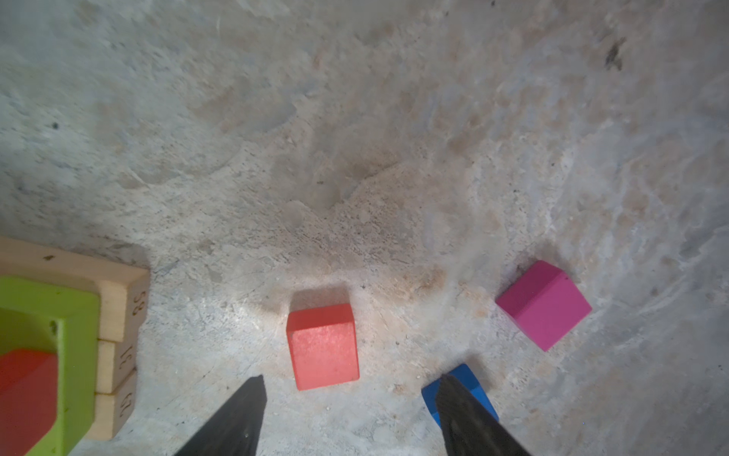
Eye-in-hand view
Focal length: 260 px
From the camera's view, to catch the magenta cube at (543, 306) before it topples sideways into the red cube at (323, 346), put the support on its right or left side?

Left.

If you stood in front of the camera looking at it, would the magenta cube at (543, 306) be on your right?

No.

